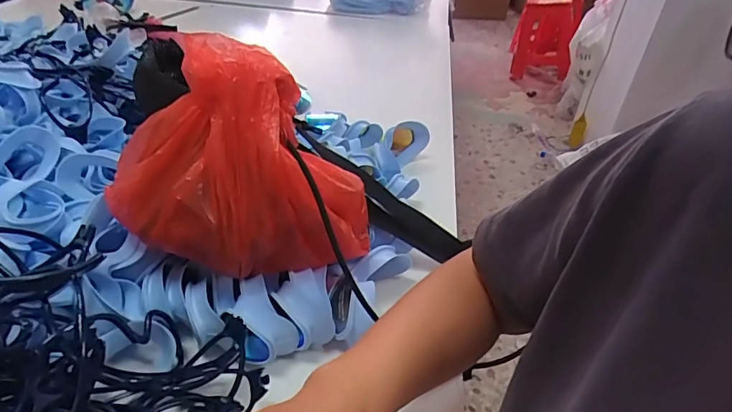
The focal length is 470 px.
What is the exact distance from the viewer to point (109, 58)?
2.443ft

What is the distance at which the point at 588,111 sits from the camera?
7.881 feet

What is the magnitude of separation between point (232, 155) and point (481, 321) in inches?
9.39

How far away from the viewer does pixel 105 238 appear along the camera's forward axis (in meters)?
0.472

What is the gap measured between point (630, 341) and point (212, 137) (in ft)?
1.093

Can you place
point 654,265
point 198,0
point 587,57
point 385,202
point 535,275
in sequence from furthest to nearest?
point 587,57
point 198,0
point 385,202
point 535,275
point 654,265

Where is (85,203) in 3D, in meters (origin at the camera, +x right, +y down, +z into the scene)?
(-0.306, -0.003, 0.517)

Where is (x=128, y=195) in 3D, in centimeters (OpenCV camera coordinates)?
(-20.8, -0.9, 41.4)

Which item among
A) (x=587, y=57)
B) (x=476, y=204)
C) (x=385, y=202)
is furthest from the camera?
(x=587, y=57)

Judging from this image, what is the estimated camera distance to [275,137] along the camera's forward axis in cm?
38.6

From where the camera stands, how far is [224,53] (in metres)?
0.387

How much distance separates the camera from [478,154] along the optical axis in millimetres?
2482

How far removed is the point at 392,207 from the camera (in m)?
0.553

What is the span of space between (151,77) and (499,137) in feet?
7.863

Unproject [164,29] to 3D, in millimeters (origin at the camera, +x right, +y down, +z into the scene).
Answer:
(-478, -418, 1126)

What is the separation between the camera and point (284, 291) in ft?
1.471

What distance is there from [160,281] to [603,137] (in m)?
2.273

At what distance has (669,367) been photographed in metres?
0.190

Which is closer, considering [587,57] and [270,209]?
[270,209]

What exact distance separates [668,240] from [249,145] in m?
0.301

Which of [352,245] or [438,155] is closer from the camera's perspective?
[352,245]

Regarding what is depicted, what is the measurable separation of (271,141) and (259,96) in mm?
39

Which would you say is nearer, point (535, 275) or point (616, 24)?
point (535, 275)
